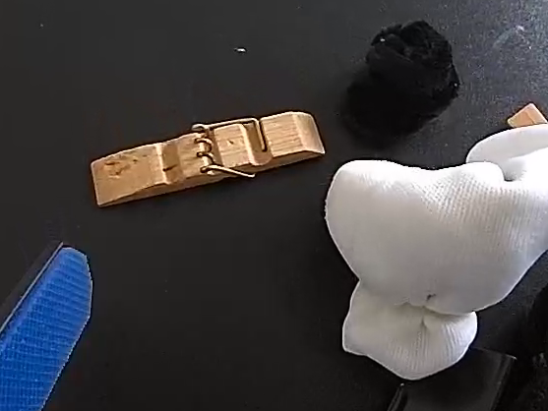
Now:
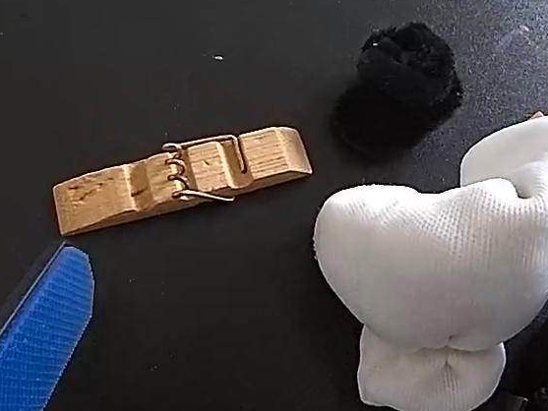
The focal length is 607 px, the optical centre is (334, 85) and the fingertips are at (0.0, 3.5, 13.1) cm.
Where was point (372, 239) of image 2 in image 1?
[372, 206]
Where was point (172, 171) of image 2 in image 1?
[200, 149]
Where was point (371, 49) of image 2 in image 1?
[379, 44]
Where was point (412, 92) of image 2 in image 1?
[414, 83]
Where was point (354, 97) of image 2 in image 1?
[362, 87]
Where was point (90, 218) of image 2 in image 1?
[125, 190]
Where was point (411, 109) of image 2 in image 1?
[413, 98]
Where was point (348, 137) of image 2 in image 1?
[356, 122]
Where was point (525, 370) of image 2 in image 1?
[518, 335]
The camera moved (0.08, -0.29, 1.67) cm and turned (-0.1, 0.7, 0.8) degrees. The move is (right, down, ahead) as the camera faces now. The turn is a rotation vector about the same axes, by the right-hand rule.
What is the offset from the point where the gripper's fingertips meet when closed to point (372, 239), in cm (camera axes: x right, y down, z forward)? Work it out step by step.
Same point in image 1: (372, 206)
Lens distortion: small
With the camera's turn undone = (372, 206) rotated by (0.1, -0.7, -0.8) degrees = (366, 204)
Shift in y = 204 - 239 = -35 px
Pixels from centre = 204 - 85 = 119 px
Depth = (focal length * move down - pixels from centre * move ahead) / shift = (607 * (-0.29) - 119 * 1.67) / (-35) = (-176.03 - 198.73) / (-35) = -374.76 / (-35) = 10.7 cm
Right of the camera = (x - centre x) * depth / focal length = (372 - 334) * 10.7 / 607 = 0.7 cm
Down from the camera = (y - centre y) * depth / focal length = (239 - 85) * 10.7 / 607 = 2.7 cm
From the fingertips = (right, down, depth) - fingertips = (0.7, 2.7, 10.7) - (0.0, 3.5, 13.1) = (0.7, -0.8, -2.4) cm
Between the fingers? maybe
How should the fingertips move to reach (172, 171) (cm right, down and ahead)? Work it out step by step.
Same point in image 1: (200, 149)
Lens distortion: small
With the camera's turn undone = (200, 149) rotated by (0.1, -0.7, -0.8) degrees = (193, 150)
Shift in x = 193 - 172 = 21 px
Pixels from centre = 193 - 334 = -141 px
Depth = (focal length * move right - pixels from centre * move ahead) / shift = (607 * 0.08 - (-141) * 1.67) / 21 = (48.56 - (-235.47)) / 21 = 284.03 / 21 = 13.5 cm
Right of the camera = (x - centre x) * depth / focal length = (172 - 334) * 13.5 / 607 = -3.6 cm
Down from the camera = (y - centre y) * depth / focal length = (171 - 85) * 13.5 / 607 = 1.9 cm
From the fingertips = (right, down, depth) - fingertips = (-3.6, 1.9, 13.5) - (0.0, 3.5, 13.1) = (-3.6, -1.6, 0.4) cm
Between the fingers? maybe
